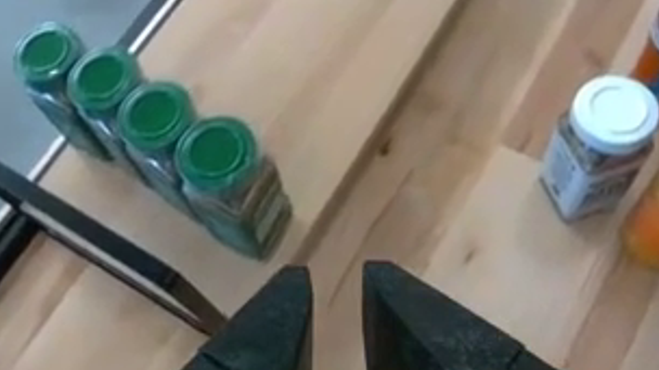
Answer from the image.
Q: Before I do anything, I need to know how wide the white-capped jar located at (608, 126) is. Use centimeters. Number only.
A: 5.2
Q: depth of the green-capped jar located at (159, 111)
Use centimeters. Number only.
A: 39.1
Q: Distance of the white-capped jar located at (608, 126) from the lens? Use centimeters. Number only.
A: 38.7
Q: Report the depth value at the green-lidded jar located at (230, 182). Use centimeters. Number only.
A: 36.5
